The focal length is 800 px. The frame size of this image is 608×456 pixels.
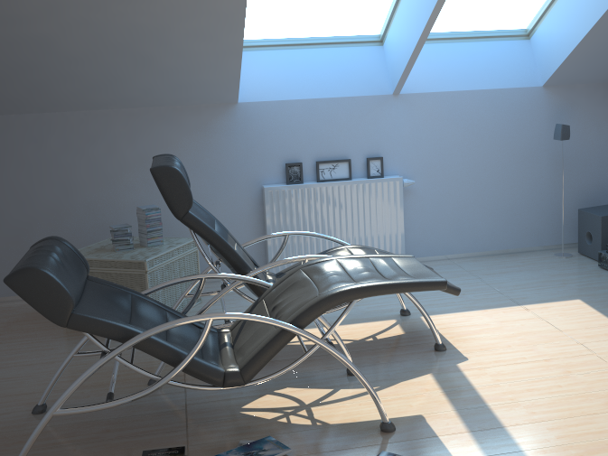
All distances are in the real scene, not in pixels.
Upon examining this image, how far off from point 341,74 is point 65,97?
2272mm

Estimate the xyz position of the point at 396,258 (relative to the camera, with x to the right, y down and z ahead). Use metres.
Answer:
(0.51, 0.17, 4.38)

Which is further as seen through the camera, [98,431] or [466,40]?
[466,40]

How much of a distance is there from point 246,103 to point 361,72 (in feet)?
3.45

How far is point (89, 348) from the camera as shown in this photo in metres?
5.37

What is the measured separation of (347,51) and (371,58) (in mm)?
220

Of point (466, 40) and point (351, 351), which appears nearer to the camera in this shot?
point (351, 351)

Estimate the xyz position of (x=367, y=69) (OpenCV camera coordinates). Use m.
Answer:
(0.55, -1.38, 6.90)

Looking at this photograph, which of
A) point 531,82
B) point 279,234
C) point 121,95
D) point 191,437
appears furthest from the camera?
point 531,82

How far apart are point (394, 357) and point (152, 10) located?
2.70 m

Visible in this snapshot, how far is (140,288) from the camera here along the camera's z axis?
560cm

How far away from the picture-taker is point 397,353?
4.91m

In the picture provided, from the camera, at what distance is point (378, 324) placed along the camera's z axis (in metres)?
5.48

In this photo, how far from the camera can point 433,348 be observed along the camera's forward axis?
496 cm

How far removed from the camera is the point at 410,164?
697cm

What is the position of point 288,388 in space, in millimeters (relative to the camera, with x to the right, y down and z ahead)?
(-83, 889, 4474)

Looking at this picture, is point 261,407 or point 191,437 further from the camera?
point 261,407

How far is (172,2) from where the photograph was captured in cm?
514

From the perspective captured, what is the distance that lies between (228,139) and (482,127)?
2.25 meters

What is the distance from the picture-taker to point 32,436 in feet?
11.8

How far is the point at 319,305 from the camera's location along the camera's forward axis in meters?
3.75

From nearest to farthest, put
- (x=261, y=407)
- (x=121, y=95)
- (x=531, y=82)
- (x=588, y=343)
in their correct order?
(x=261, y=407), (x=588, y=343), (x=121, y=95), (x=531, y=82)

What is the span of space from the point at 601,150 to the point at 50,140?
482cm
